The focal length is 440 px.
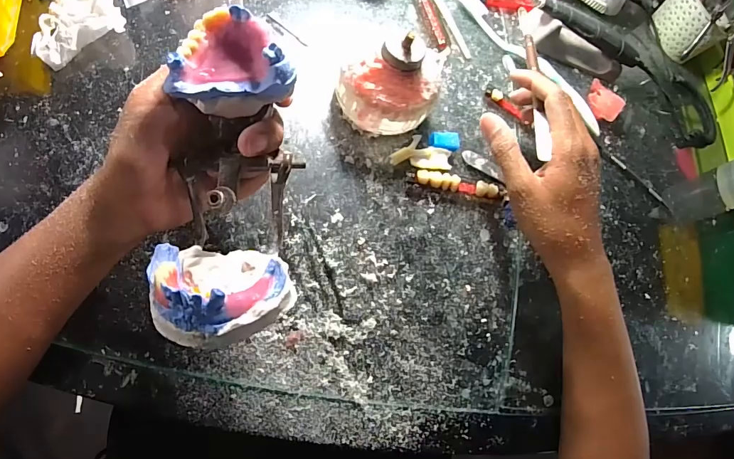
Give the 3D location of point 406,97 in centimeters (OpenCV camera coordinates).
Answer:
(2.9, -8.9, 28.8)

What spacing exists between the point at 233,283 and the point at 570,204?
215 millimetres

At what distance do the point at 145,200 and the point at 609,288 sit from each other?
0.306 metres

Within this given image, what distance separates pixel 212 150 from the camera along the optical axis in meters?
0.224

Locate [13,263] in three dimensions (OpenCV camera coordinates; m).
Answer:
(-0.196, 0.017, 0.186)

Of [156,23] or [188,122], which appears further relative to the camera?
[156,23]

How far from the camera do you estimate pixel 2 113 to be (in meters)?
0.256

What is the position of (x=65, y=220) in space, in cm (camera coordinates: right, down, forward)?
(-16.6, -0.8, 20.2)

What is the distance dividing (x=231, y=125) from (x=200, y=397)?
0.174 m

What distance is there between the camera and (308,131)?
0.317m

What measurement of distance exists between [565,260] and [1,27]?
19.01 inches

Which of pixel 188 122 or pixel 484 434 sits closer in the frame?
pixel 188 122

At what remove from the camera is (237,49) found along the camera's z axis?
0.694 ft

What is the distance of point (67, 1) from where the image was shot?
270 millimetres

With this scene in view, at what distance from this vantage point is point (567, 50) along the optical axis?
405mm

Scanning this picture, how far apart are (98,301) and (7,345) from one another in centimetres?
7.4

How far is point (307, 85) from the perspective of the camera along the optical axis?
327 mm

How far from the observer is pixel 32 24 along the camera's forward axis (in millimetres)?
279

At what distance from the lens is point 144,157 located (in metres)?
0.203

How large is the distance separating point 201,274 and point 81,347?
0.133m
